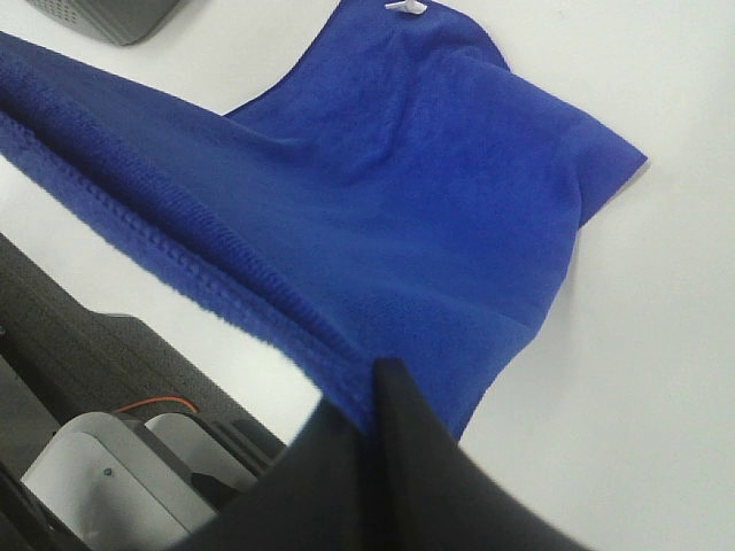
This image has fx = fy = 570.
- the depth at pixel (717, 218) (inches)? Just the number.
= 17.5
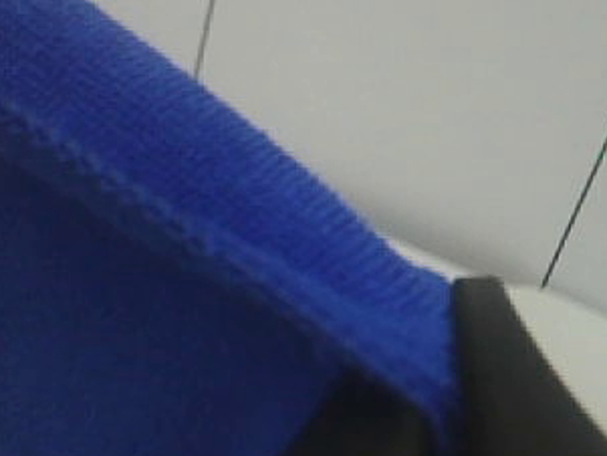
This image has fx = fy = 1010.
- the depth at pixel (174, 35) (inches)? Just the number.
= 39.9
